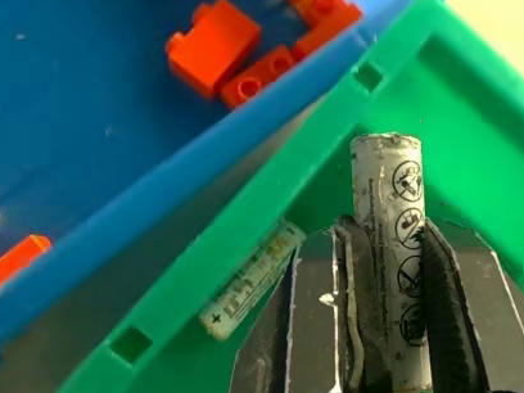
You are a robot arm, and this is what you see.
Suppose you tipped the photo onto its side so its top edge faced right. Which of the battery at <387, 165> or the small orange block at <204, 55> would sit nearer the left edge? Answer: the battery
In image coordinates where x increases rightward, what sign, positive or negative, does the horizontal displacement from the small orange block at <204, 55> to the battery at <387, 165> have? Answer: positive
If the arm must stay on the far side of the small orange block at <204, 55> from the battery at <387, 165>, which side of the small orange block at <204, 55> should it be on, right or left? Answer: left
